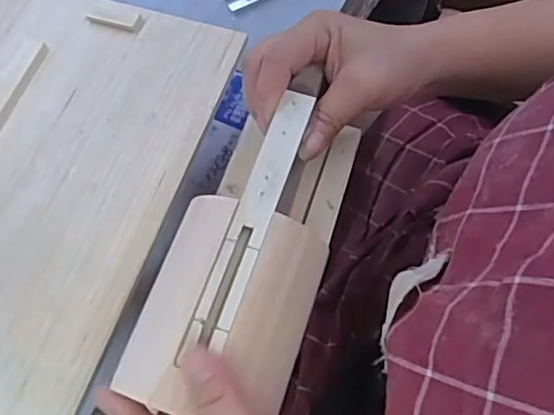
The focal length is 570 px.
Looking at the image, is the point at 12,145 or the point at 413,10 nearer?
the point at 12,145

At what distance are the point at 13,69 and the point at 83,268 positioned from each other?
16.9 cm

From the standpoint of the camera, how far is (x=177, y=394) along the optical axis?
249 mm

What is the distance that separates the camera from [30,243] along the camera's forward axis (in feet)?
1.215

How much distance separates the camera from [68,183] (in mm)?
385

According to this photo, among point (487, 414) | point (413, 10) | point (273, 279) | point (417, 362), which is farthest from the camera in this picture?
point (413, 10)

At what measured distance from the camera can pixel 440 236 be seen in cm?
28.5

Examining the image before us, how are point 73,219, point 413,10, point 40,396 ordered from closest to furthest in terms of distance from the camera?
point 40,396, point 73,219, point 413,10

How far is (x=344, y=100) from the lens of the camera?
30.0 centimetres

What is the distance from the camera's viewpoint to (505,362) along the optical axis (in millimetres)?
191

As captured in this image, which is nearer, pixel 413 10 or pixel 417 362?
pixel 417 362

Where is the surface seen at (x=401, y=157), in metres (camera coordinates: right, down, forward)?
(0.115, -0.048, 0.523)

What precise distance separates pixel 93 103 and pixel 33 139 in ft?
0.158

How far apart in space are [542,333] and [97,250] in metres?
0.270

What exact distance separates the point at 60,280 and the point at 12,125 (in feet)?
0.406

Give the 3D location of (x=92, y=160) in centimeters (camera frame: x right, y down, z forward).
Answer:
(-12.8, -3.3, 39.3)

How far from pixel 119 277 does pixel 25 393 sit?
0.266 ft

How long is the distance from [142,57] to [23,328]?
0.208 meters

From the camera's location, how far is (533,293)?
19.0 centimetres

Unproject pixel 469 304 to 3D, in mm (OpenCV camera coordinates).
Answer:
(71, 35, 213)

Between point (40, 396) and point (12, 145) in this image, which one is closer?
point (40, 396)

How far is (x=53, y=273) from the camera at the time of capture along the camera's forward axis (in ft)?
1.194

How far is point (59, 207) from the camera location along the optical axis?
0.378m
